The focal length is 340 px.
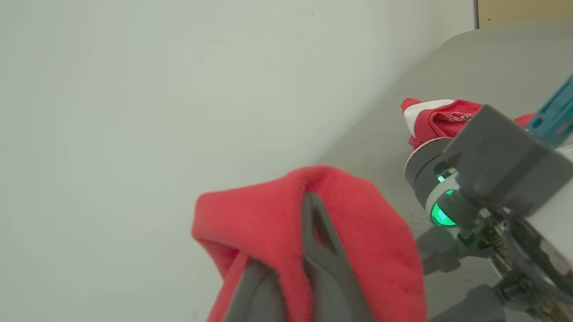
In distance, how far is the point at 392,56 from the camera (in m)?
1.04

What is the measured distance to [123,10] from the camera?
18.91 inches

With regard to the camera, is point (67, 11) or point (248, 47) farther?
point (248, 47)

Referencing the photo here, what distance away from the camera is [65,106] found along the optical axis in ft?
1.47

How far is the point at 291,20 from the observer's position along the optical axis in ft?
2.35

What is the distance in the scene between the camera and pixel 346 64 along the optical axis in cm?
87.1

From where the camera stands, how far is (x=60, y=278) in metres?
0.46

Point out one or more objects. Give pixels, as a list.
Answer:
- red fabric (373, 248)

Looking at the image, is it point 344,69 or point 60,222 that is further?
point 344,69

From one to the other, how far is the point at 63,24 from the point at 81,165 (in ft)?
0.60

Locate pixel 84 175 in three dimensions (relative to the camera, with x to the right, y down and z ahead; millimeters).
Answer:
(-273, 21, 472)

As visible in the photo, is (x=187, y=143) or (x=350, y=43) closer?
(x=187, y=143)

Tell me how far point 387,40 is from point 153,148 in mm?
782

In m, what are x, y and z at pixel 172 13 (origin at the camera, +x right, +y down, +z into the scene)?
(-0.176, -0.229, 0.532)

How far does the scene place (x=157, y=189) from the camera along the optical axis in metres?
0.55

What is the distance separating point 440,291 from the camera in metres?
0.43

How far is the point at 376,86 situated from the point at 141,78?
0.68m

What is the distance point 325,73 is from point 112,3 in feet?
1.59
